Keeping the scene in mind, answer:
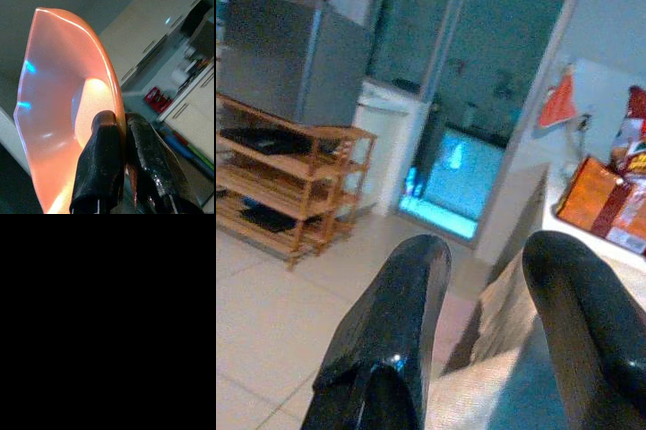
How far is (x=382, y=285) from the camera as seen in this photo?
7.2 cm

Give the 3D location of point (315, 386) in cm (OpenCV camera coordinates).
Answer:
(-1.9, 2.9, 6.2)

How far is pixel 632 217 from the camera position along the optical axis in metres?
0.59

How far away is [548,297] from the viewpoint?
8.3 cm

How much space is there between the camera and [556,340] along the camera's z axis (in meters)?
0.08

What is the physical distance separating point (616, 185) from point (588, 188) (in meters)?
0.05

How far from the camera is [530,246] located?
0.316 feet

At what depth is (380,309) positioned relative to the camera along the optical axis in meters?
0.07

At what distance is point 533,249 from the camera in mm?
94

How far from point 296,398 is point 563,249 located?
1085mm

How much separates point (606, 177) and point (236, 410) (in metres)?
1.00

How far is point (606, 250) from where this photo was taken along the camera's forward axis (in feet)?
1.88

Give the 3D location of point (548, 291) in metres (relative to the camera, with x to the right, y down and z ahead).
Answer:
(0.028, 0.018, 0.083)

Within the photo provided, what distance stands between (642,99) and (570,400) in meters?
0.67

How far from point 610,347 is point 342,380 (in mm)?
43

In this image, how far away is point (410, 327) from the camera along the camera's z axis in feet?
0.20

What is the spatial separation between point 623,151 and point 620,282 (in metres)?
0.63

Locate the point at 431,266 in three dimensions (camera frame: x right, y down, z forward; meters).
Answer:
(0.000, 0.011, 0.080)
